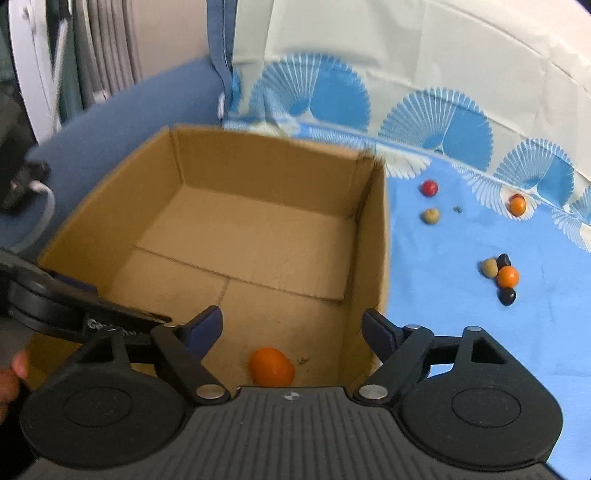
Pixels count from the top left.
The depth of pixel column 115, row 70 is 24.6 inches.
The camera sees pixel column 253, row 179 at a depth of 14.1 inches.
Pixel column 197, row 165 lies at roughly 14.3 inches from the camera.
